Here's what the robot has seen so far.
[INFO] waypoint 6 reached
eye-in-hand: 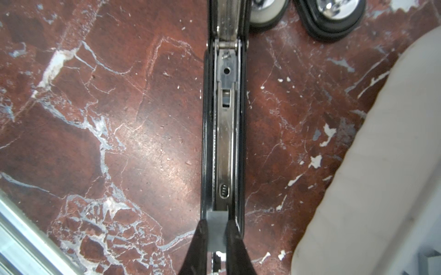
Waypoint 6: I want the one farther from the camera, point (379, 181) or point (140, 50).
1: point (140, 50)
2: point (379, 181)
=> 1
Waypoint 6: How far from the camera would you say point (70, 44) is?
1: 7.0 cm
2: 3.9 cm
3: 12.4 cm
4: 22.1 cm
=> 3
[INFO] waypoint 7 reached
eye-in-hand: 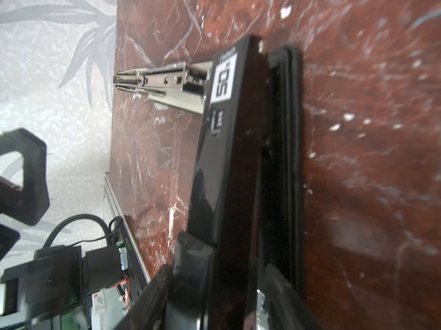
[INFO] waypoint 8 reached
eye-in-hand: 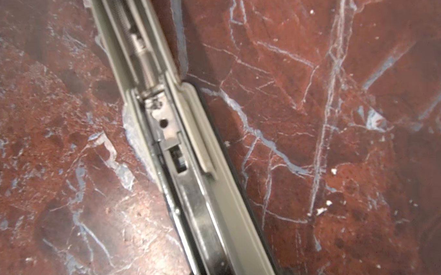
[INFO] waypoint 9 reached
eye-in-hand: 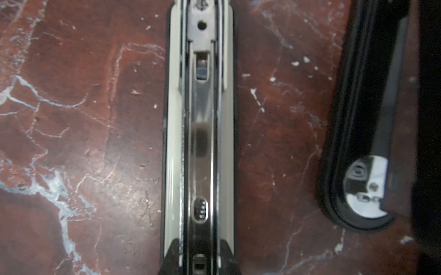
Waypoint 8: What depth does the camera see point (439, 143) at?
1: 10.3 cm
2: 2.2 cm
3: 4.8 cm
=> 1
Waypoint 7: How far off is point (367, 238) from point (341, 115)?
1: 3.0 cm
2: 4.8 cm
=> 2
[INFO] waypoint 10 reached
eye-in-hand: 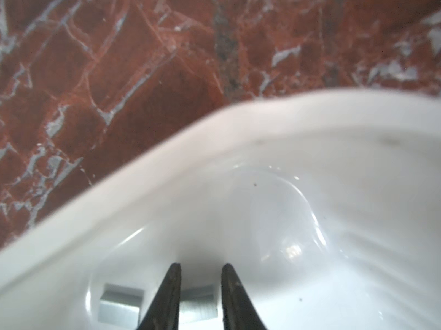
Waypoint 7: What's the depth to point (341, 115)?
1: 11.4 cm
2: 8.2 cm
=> 2
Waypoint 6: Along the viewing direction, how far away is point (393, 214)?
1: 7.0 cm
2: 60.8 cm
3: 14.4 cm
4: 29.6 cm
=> 1
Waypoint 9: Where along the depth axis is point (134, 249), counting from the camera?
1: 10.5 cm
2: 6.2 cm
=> 1
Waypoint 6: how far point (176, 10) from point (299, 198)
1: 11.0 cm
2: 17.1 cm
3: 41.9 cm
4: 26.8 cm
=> 2
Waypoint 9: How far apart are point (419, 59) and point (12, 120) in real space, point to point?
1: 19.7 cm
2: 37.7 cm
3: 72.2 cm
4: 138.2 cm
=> 1
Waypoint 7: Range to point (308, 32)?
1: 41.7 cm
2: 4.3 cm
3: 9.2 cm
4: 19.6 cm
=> 3
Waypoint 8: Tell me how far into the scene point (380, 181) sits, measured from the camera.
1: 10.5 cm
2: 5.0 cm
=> 1
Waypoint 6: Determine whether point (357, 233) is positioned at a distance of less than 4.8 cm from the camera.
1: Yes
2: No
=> 2
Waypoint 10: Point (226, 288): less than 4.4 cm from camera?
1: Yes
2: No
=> 2
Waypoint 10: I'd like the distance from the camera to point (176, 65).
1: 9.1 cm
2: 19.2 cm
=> 1
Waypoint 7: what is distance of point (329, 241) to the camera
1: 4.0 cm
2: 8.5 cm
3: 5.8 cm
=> 2
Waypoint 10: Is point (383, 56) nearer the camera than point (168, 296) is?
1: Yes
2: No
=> 2
